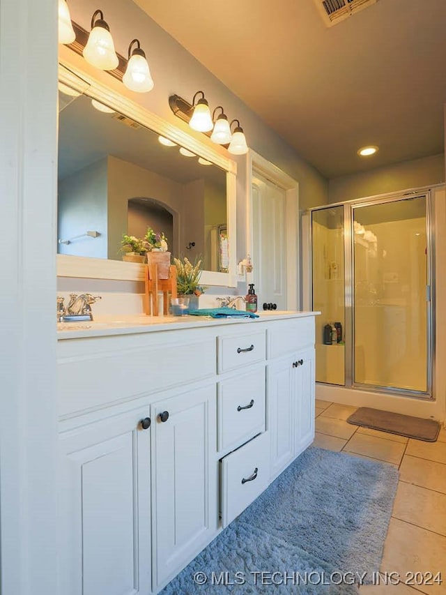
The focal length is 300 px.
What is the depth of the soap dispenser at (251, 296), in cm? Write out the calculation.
Opposite edges: (251, 283), (251, 312)
True size ≈ 19.4 cm
Apparent size = 312 − 283 = 29 px
Distance from the camera = focal length × true size ÷ apparent size = 300 × 19.4 ÷ 29 = 200.7 cm
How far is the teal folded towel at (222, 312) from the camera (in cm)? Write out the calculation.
Opposite edges: (187, 313), (257, 313)
True size ≈ 32.0 cm
Apparent size = 257 − 187 = 70 px
Distance from the camera = focal length × true size ÷ apparent size = 300 × 32.0 ÷ 70 = 137.1 cm
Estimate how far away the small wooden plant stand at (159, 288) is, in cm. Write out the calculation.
Opposite edges: (155, 264), (154, 316)
True size ≈ 24.8 cm
Apparent size = √((155 − 154)² + (316 − 264)²) = 52 px
Distance from the camera = focal length × true size ÷ apparent size = 300 × 24.8 ÷ 52 = 143.1 cm
